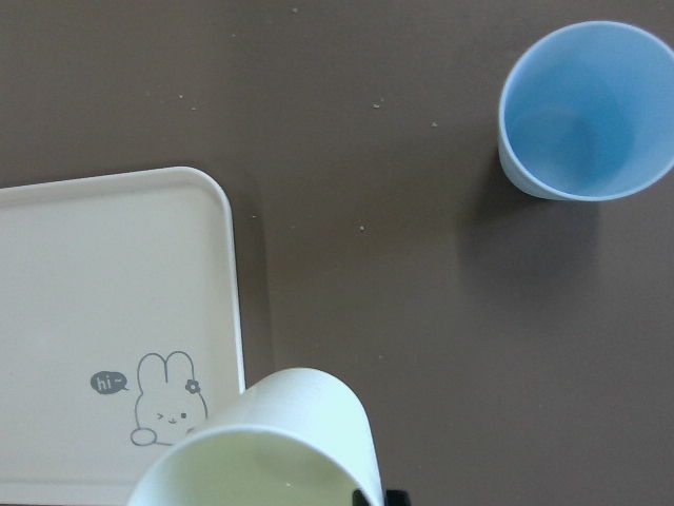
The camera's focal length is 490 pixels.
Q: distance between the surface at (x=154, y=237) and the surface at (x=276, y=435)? 0.183 meters.
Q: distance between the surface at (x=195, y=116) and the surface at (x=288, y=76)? 0.069 meters.
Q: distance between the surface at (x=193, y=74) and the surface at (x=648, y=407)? 0.348 meters.
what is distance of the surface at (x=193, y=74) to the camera 0.330 meters.
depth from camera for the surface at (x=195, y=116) 0.330 meters.
